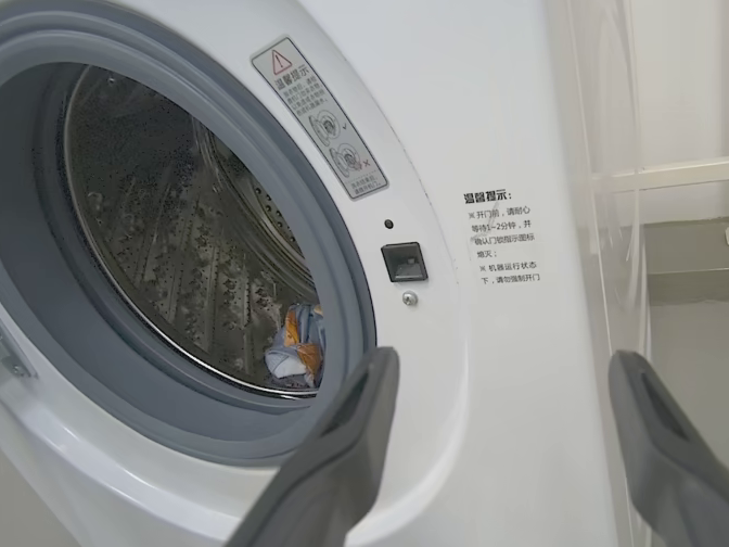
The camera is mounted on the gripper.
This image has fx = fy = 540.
Need depth of the point at (701, 529) from the camera. A rough figure will do. -> 59 millimetres
How much is the distance from the point at (458, 138) to the point at (481, 436)? A rough figure will do. -> 154 millimetres
Find the depth of the point at (692, 467). A rough figure will do. -> 66 millimetres
Which is nearer to the camera, would you say: the point at (705, 174) or the point at (580, 264)? -> the point at (580, 264)
the depth at the point at (458, 138)? A rough figure will do. -> 196 millimetres
Estimate how far from the lens the point at (238, 216) is. A rough figure will do. -> 651 millimetres
Report the depth value at the point at (481, 436). A rough figure will do. -> 266 millimetres
For the log: distance between the point at (705, 174) and the point at (238, 216)? A rough figure will do. -> 652 millimetres
